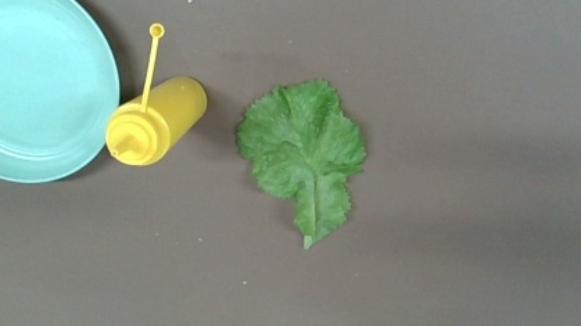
1. Perspective aside, which is larger in reality, the green lettuce leaf seen at 305,153 or the mint-green plate seen at 13,74?
mint-green plate
2. On screen, must the mint-green plate seen at 13,74 move down or up to reach the green lettuce leaf seen at 305,153?
down
3. The spot occupied by the mint-green plate seen at 13,74 is where the yellow squeeze bottle seen at 158,121 needs to end up; what move in the camera's left/right, up/down and forward/back directions gets it there? (in metres) Round it. Positive means right and down and forward.
[-0.18, -0.05, 0.13]
